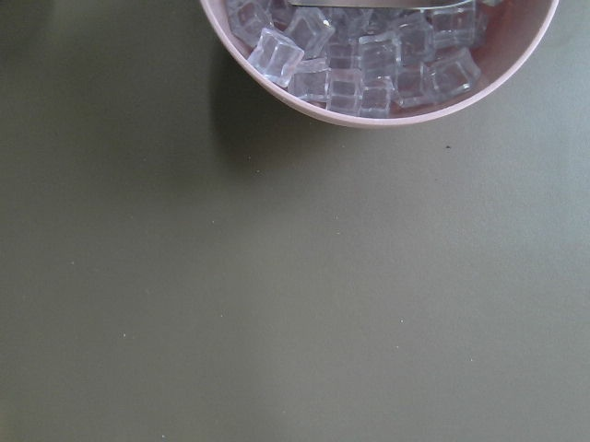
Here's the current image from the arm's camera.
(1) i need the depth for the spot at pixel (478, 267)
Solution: ~0.318 m
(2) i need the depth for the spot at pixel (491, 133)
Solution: ~0.320 m
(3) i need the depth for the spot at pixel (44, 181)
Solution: ~0.305 m
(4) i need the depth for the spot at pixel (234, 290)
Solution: ~0.310 m
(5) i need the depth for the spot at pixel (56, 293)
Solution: ~0.305 m
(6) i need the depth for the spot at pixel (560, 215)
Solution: ~0.321 m
